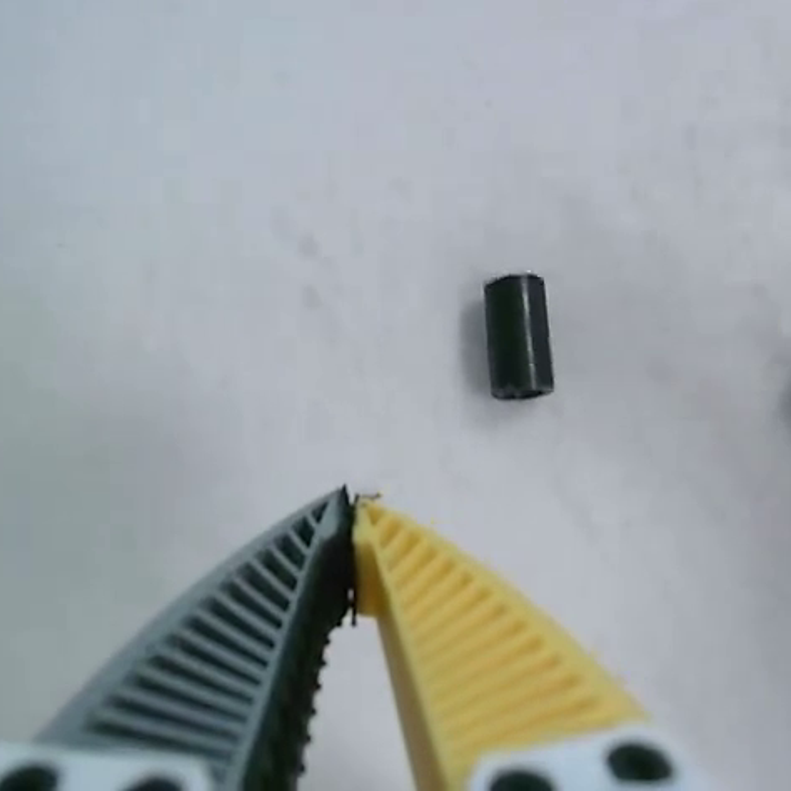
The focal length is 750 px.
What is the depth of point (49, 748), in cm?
7.4
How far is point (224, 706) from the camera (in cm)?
8.4
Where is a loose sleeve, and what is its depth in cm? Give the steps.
Position in the image: (518, 337)
Edges: (512, 273), (523, 398)
Size in pixels = sqrt((523 - 512)**2 + (398 - 273)**2) = 125 px
Physical size ~ 3.7 cm
Distance from the camera = focal length * physical size / size in pixels = 750 * 3.7 / 125 = 22.2 cm
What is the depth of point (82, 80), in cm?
28.6
